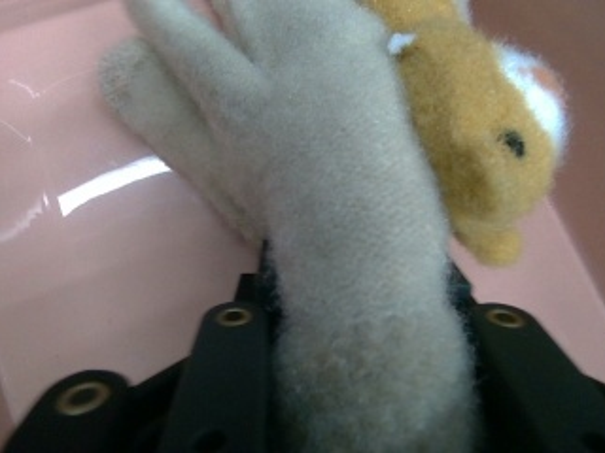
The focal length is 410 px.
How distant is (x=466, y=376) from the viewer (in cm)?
6.4

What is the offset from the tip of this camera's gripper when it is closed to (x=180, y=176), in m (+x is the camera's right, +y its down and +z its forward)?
(-0.047, -0.022, 0.007)

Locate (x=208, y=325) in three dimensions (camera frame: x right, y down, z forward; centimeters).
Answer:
(-1.7, 1.8, 7.5)

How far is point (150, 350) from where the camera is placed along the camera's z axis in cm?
12.2

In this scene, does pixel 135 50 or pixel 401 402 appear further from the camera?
pixel 135 50

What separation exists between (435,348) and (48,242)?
114mm

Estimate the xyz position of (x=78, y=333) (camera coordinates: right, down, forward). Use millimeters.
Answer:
(-66, 31, 121)

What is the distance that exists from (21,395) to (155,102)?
0.091 metres

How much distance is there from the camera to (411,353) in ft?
0.211

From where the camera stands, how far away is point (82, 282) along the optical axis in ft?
0.403

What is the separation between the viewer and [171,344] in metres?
0.123

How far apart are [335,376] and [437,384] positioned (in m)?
0.016

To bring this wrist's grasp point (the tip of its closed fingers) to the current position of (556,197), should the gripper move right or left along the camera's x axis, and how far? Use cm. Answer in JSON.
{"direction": "right", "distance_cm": 7.7}

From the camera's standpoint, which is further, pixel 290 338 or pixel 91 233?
pixel 91 233

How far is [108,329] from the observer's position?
122 millimetres

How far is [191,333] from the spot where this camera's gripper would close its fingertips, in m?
0.052

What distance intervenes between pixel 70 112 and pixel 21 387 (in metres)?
0.083

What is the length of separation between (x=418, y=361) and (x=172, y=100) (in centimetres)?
8.2

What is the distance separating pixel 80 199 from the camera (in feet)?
0.414

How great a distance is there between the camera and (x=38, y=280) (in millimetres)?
121

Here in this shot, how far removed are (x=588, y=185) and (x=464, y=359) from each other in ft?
0.320

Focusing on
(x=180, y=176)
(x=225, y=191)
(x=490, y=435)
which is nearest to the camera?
(x=490, y=435)

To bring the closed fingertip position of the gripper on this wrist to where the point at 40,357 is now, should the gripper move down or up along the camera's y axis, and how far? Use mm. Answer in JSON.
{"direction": "down", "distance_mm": 30}

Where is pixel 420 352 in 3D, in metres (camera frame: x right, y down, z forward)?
(0.019, 0.020, 0.064)

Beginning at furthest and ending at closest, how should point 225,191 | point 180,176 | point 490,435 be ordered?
point 180,176 > point 225,191 > point 490,435

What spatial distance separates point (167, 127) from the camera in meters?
0.101
